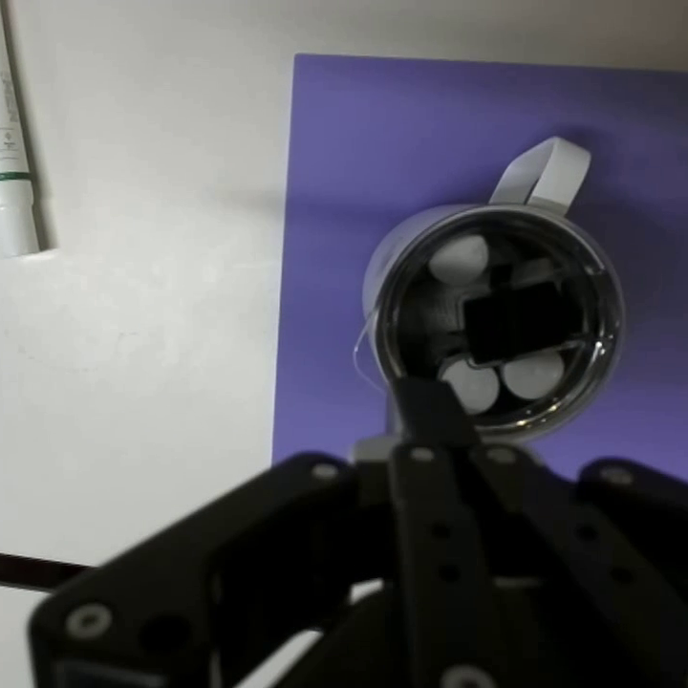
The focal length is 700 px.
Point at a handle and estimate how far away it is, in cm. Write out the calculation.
Location: (546, 173)
Edges: (529, 205), (562, 138)
Span in pixels = √((562 − 529)² + (205 − 138)²) = 75 px
True span ≈ 2.7 cm
Distance from the camera = focal length × true span / span in pixels = 700 × 2.7 / 75 = 25.2 cm
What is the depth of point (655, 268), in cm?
33.2
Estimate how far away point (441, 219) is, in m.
0.236
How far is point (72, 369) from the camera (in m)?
0.359
